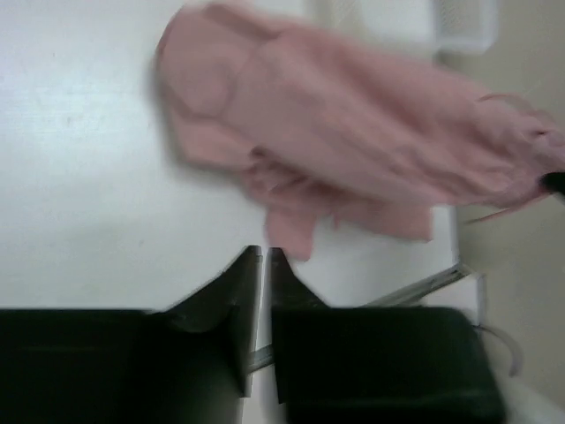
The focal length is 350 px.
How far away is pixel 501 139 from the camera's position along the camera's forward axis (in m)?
0.361

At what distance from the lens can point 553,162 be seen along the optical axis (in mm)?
340

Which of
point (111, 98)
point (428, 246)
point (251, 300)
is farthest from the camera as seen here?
point (428, 246)

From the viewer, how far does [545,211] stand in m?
0.660

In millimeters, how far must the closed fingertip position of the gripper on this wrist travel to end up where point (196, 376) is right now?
101

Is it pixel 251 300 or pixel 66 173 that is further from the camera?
pixel 66 173

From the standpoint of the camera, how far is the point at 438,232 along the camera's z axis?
72.8cm

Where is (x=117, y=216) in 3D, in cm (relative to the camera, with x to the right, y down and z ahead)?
(-19.5, 0.2, 42.6)

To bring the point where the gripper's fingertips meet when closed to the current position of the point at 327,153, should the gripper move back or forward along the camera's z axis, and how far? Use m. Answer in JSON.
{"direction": "forward", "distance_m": 0.273}

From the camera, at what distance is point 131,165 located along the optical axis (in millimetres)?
432

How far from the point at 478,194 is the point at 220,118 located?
0.319m

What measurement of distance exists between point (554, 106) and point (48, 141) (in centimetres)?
79.6

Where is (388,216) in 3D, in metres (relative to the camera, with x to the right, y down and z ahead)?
(0.202, 0.003, 0.620)

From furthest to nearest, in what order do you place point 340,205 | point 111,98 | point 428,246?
point 428,246 → point 340,205 → point 111,98

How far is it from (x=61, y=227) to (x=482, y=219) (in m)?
0.786

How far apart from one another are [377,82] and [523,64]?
441 millimetres

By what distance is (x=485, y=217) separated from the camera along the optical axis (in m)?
0.735

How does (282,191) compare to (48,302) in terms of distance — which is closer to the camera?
(48,302)

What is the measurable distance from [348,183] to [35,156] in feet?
1.197

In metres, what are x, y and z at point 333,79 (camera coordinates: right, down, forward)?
(0.068, -0.160, 0.408)

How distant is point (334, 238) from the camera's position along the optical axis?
59.2cm

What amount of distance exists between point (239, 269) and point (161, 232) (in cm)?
36.5

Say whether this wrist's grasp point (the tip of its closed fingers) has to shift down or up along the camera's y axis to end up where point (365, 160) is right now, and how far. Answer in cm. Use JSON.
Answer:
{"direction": "up", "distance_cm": 8.2}

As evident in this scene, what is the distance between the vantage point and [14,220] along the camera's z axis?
37.6cm

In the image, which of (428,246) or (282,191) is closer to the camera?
(282,191)

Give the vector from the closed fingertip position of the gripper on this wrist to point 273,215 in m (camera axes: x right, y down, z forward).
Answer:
(0.001, -0.017, 0.377)

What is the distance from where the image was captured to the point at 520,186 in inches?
14.49
